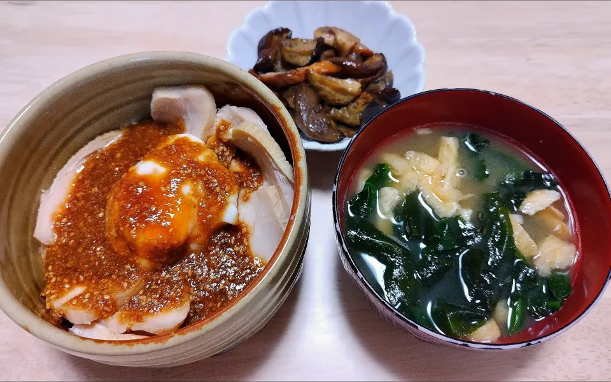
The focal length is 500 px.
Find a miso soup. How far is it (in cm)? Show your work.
Position in the image: (461, 232)
Endpoints: (358, 170), (566, 297)
Size in the image = √((566 - 358)² + (297 - 170)²) = 244 px
Actual size ≈ 10.5 cm
Depth = focal length · actual size / size in the image = 500 · 10.5 / 244 = 21.5 cm
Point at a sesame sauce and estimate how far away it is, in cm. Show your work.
Position in the image: (144, 218)
Endpoints: (46, 250), (245, 227)
Size in the image = √((245 - 46)² + (250 - 227)²) = 200 px
Actual size ≈ 8.0 cm
Depth = focal length · actual size / size in the image = 500 · 8.0 / 200 = 20.0 cm
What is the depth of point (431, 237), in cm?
21.5
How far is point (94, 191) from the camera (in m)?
0.21
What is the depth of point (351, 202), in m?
0.22
